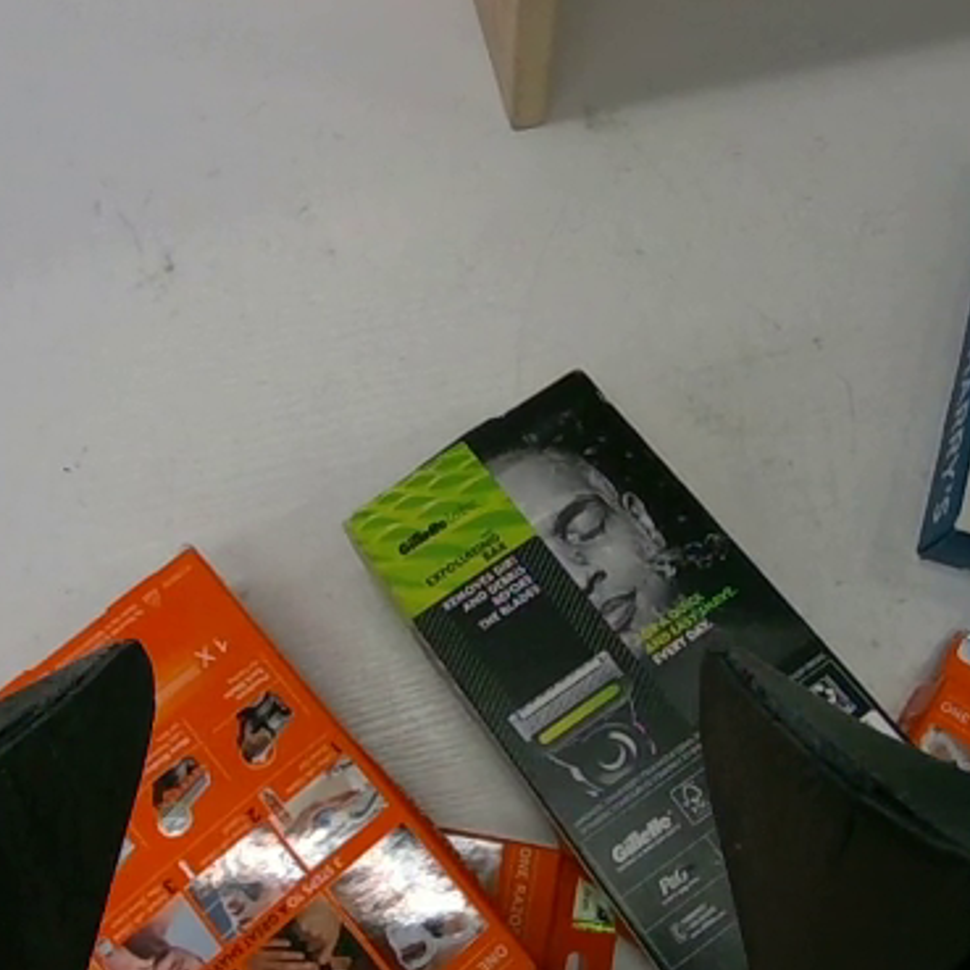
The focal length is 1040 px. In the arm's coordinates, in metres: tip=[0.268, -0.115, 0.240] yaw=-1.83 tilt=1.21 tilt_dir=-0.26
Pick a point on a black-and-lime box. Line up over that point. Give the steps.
Black-and-lime box: at (558, 571)
Going straight down, the gripper lands at: (461, 799)
Error right in the picture ≈ 0.032 m
Error up in the picture ≈ 0.064 m
Picture right, in the arm's axes = (cos(yaw), sin(yaw)) = (cos(-1.83), sin(-1.83)) = (-0.256, -0.967)
Picture up, in the arm's axes = (-sin(yaw), cos(yaw)) = (0.967, -0.256)
Move = error right * picture right + error up * picture up = 0.032 * (-0.256, -0.967) + 0.064 * (0.967, -0.256) = (0.054, -0.047) m
New position = tip + move = (0.268, -0.115) + (0.054, -0.047) = (0.322, -0.162) m
Length of the move = sqrt(0.054^2 + (-0.047)^2) = 0.072 m
Lined up to begin with (within 0.02 m)? 0.072 >= 0.02, so no
